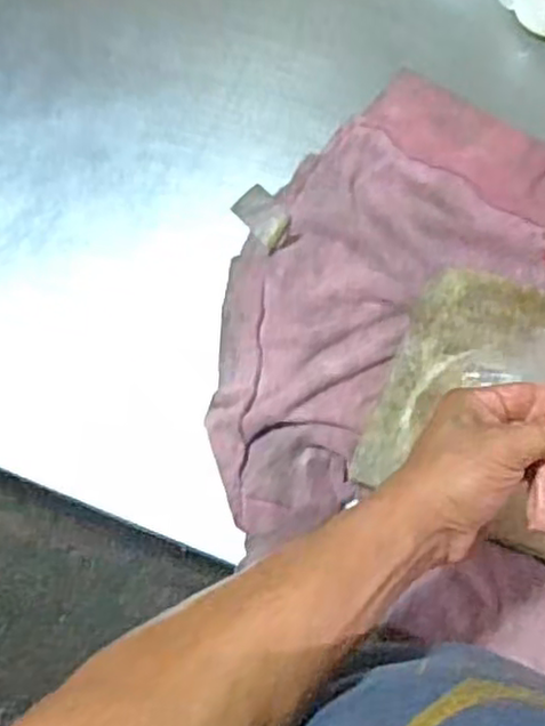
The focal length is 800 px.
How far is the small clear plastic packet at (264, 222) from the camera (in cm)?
65.6
